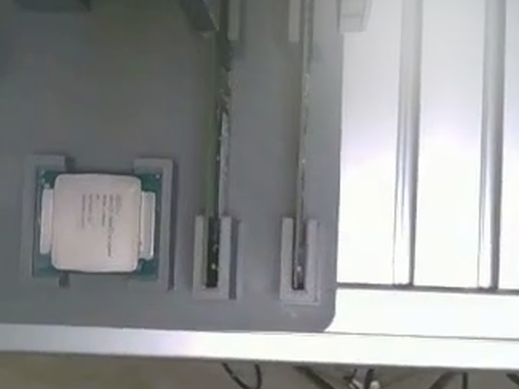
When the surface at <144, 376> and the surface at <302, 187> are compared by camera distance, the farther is the surface at <144, 376>.
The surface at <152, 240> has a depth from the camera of 278mm.
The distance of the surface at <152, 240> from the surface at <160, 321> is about 38mm.
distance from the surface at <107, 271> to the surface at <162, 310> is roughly 29mm
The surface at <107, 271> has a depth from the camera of 277mm.
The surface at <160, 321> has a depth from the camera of 286mm.
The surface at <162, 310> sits 285mm from the camera.
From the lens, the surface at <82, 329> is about 291mm away.
